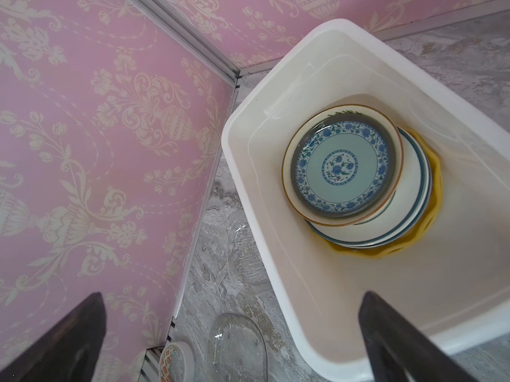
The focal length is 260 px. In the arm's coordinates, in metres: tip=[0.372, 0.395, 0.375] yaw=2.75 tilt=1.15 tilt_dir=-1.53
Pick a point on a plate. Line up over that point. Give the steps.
Plate: pixel (344, 155)
Going straight down, the gripper lands at: (421, 310)
Gap right in the image ≈ -0.029 m
Gap up in the image ≈ 0.195 m
Image right, in the arm's axes = (cos(yaw), sin(yaw)) = (cos(2.75), sin(2.75)) = (-0.924, 0.382)
Image up, in the arm's axes = (-sin(yaw), cos(yaw)) = (-0.382, -0.924)
Move = gap right * image right + gap up * image up = -0.029 * (-0.924, 0.382) + 0.195 * (-0.382, -0.924) = (-0.048, -0.191) m
Goal = tip + move = (0.372, 0.395) + (-0.048, -0.191) = (0.324, 0.204) m
Length of the move = sqrt((-0.048)^2 + (-0.191)^2) = 0.197 m
Lined up before moving (within 0.02 m)? 0.197 >= 0.02, so no
